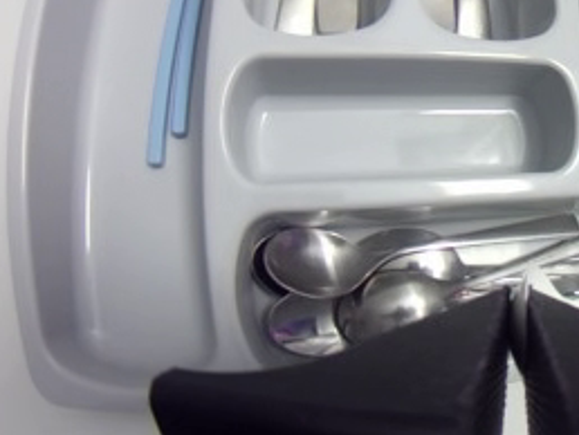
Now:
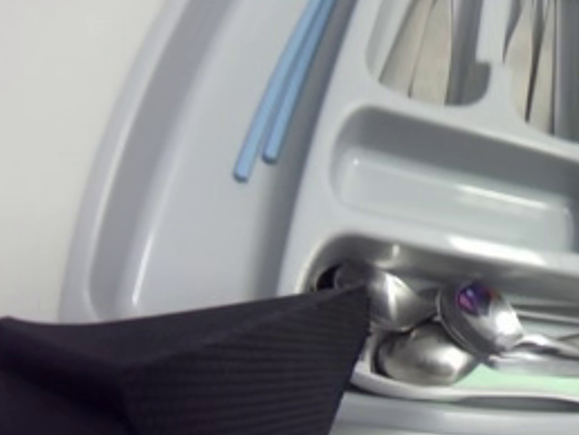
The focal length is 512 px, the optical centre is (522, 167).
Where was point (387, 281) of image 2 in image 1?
[322, 243]
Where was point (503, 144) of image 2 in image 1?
[425, 60]
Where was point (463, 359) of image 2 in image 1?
[424, 303]
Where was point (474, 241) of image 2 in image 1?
[409, 183]
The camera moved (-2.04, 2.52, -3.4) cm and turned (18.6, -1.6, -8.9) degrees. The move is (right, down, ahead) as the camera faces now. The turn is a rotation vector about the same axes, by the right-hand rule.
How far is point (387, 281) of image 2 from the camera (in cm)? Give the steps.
Match in image 1: (322, 243)
Lens distortion: too large to triangulate
Depth ≈ 18.9 cm
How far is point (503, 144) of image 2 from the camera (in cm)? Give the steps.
Match in image 1: (425, 60)
Lens distortion: small
Corrected for the turn = (425, 60) rotated by (-18.6, 1.6, 8.9) degrees = (446, 215)
Parallax in y = 215 - 144 = 71 px
Pixels from centre = 215 - 167 = 48 px
Depth = (focal length · move down - pixels from centre · move ahead) / parallax = (512 · 2.52 - 48 · (-3.4)) / 71 = (1290.24 - (-163.2)) / 71 = 1453.44 / 71 = 20.5 cm
